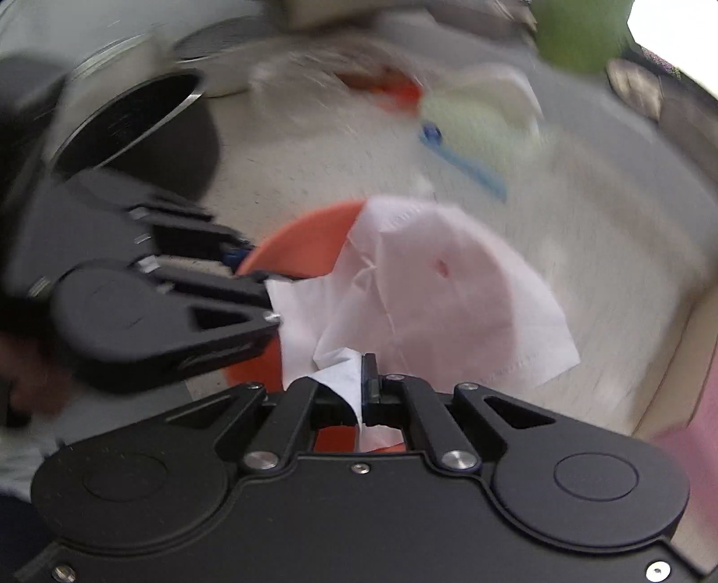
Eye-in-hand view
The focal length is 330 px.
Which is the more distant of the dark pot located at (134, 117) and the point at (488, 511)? The dark pot located at (134, 117).
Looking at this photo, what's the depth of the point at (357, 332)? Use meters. About 0.142 meters.
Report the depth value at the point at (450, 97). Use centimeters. About 30.0 centimeters.
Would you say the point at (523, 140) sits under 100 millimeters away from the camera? Nope.
